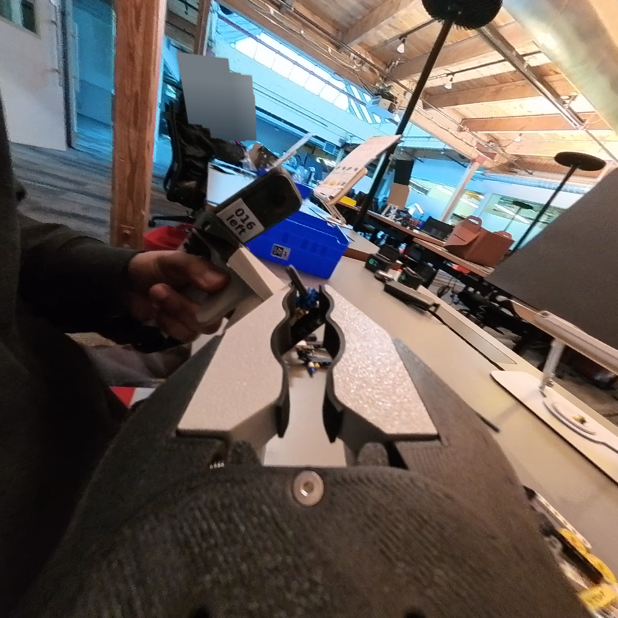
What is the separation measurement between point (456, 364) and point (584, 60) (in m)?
3.786

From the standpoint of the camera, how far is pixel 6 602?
11.1 centimetres

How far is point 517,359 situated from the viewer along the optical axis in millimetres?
627

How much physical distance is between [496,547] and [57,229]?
35.6 centimetres

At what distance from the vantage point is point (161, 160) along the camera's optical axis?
14.077ft

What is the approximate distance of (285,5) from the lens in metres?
4.324

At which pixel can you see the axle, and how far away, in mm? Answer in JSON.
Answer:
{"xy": [296, 276], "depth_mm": 141}

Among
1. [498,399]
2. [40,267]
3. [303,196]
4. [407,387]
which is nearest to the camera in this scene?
[407,387]

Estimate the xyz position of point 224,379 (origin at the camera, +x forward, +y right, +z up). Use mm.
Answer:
(77, -25, -21)

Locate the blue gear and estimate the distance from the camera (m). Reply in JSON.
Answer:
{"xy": [307, 298], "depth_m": 0.142}

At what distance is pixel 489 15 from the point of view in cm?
133.8

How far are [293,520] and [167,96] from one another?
6.585 m

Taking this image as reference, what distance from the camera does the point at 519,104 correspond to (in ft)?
15.121

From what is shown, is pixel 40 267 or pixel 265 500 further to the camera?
pixel 40 267

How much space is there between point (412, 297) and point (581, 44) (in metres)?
3.537

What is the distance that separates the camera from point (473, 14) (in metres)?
1.359

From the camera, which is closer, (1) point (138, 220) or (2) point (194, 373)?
(2) point (194, 373)

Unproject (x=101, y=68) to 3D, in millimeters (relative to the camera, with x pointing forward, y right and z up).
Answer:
(3958, -3162, 3668)

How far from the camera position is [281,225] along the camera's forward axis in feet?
1.825
